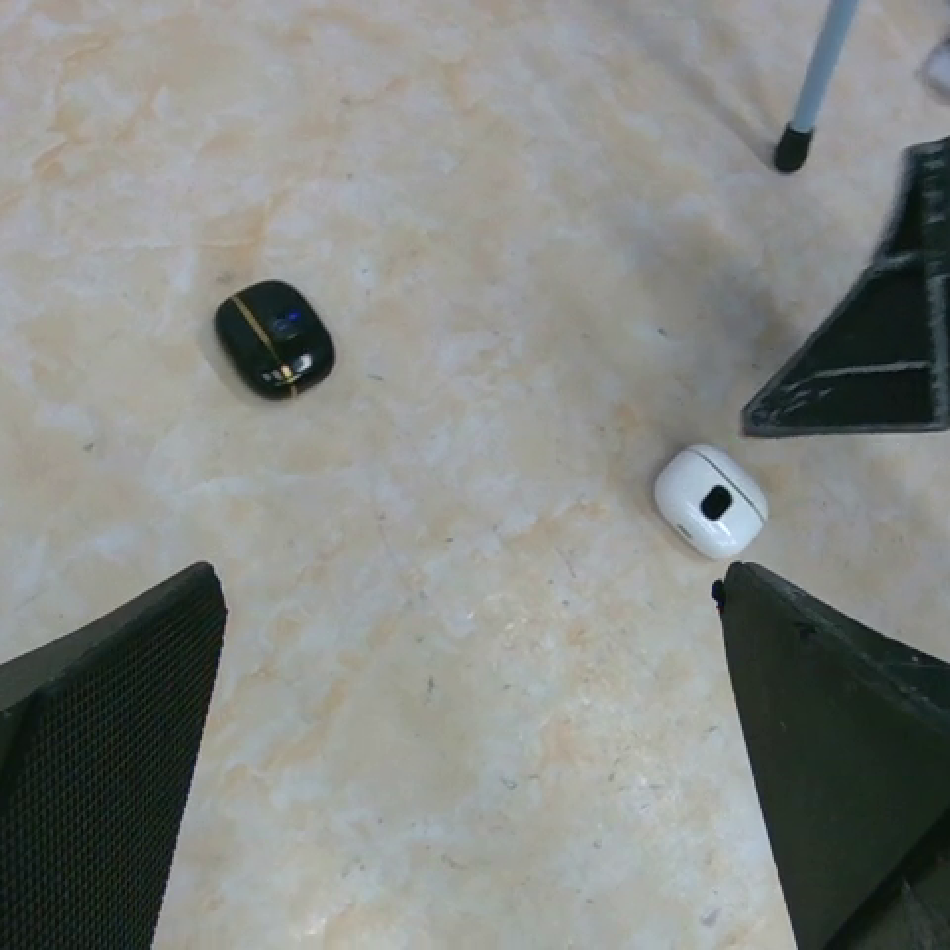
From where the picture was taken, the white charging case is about 15.8 inches away.
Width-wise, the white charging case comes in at 2.0 inches.
